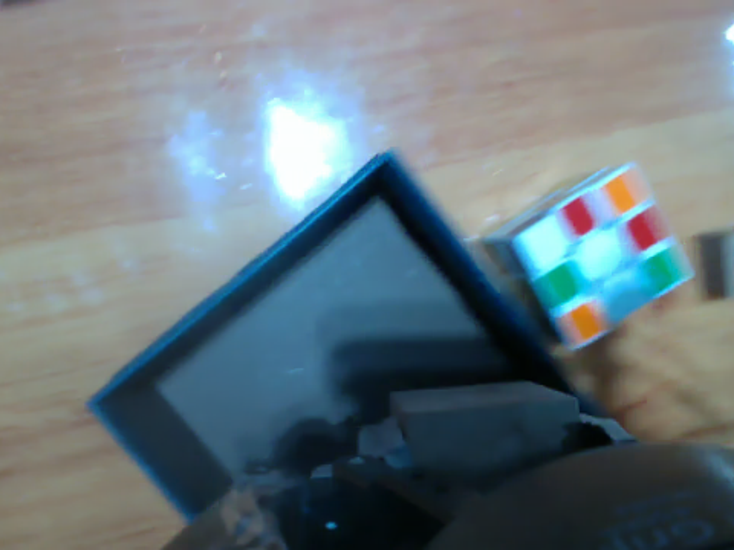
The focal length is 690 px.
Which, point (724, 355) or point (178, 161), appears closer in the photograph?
point (178, 161)

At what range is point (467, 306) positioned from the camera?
0.34m

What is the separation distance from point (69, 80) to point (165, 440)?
0.559 feet

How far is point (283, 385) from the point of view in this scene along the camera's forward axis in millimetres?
332

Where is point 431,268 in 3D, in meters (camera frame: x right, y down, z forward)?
(0.031, -0.003, 0.333)

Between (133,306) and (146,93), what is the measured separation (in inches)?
3.92

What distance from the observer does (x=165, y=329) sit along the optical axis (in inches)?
13.02

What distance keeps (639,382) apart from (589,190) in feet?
0.40

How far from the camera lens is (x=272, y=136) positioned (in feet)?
1.08

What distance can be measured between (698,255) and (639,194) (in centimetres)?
8.6

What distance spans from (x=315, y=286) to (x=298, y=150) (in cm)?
6.5

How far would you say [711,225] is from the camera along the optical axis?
34.6cm

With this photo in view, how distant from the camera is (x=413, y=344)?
0.34 m

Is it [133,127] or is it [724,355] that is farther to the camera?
[724,355]

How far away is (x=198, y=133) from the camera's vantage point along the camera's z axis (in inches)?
12.82

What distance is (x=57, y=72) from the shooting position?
320 millimetres

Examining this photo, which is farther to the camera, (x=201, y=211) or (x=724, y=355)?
(x=724, y=355)

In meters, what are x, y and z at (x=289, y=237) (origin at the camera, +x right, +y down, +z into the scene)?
(-0.029, -0.014, 0.259)

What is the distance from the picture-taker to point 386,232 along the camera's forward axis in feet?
1.08

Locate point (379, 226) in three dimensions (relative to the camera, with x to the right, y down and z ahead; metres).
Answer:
(0.006, -0.023, 0.329)

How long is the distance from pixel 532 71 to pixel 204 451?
0.24 meters
